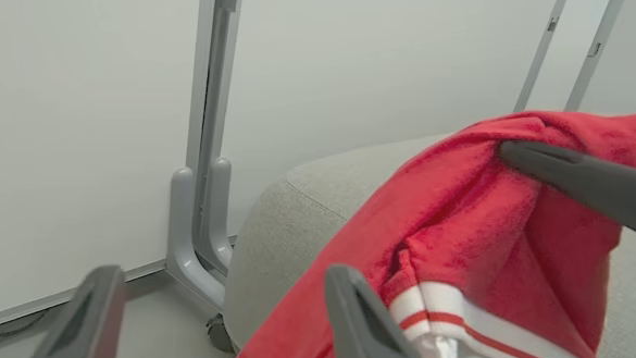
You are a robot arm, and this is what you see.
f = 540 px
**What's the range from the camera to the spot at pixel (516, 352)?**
The camera is 21.0 centimeters from the spot at pixel (516, 352).

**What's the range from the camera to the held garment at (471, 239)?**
The camera is 20.1 centimeters from the held garment at (471, 239).

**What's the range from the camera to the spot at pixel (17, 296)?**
The camera is 66.6 centimeters from the spot at pixel (17, 296).

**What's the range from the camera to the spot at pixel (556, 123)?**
The camera is 21.5 centimeters from the spot at pixel (556, 123).

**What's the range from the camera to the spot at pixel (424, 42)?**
The camera is 116.9 centimeters from the spot at pixel (424, 42).

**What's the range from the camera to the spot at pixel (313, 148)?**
The camera is 104.1 centimeters from the spot at pixel (313, 148).

